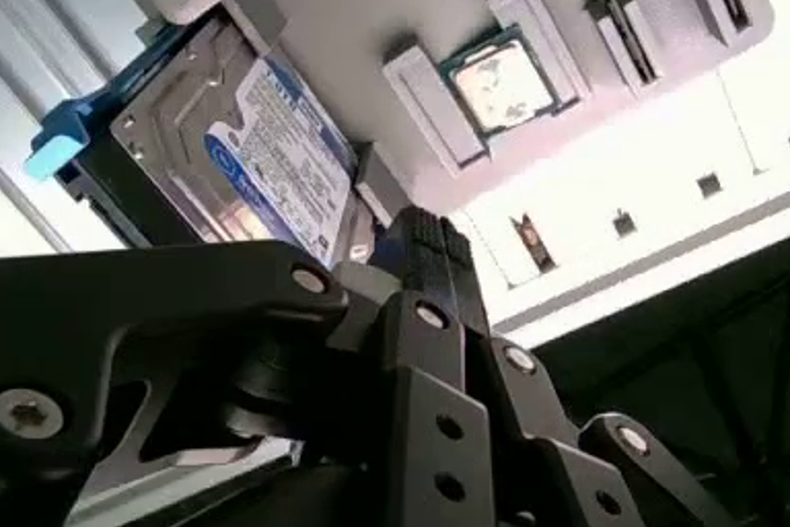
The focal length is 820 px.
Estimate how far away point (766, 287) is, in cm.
124.0
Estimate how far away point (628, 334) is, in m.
1.305
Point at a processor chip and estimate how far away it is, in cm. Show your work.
Position in the image: (505, 91)
Endpoints: (479, 47), (521, 123)
Span in the image = sqrt((521 - 479)^2 + (123 - 47)^2) = 87 px
Real span ≈ 3.4 cm
Distance from the camera = focal length * real span / span in the image = 820 * 3.4 / 87 = 32.0 cm
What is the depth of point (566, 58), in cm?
31.4
